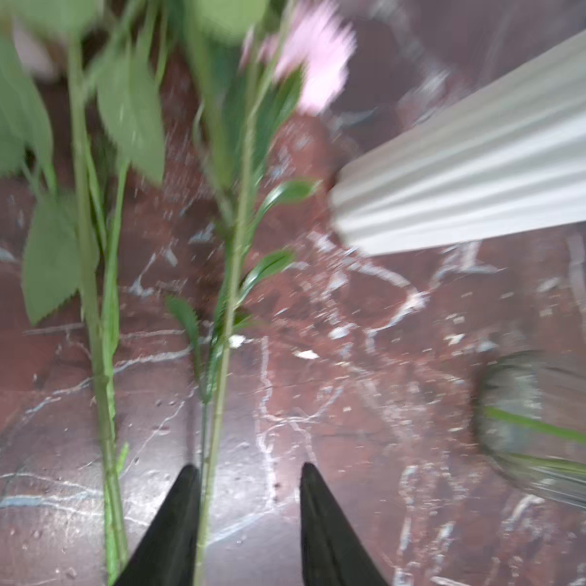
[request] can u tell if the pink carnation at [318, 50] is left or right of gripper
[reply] Right
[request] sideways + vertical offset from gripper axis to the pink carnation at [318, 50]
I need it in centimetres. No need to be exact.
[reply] 3 centimetres to the right; 11 centimetres up
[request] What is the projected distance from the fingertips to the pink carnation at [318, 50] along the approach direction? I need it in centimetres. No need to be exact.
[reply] 11 centimetres
